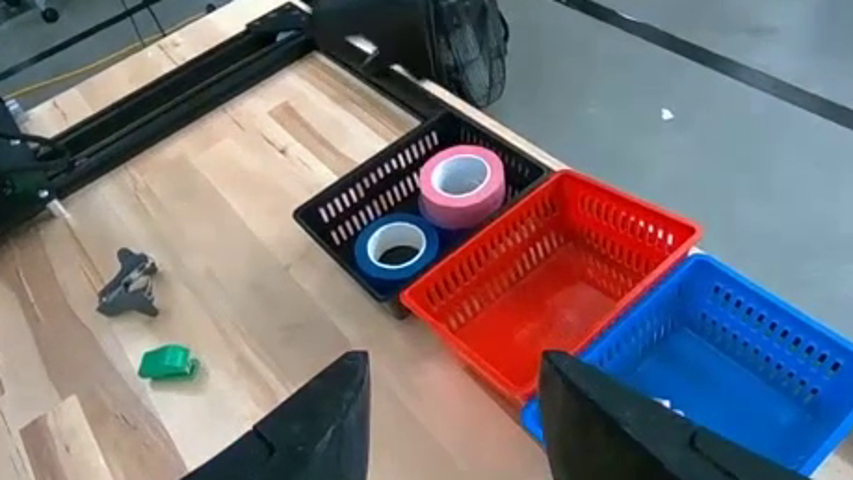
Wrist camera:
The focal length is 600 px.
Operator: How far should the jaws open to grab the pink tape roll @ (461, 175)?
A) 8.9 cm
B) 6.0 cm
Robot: B
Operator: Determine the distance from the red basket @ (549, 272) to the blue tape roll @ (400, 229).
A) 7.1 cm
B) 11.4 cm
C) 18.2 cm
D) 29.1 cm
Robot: B
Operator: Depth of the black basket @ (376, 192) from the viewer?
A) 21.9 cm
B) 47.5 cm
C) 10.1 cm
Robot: B
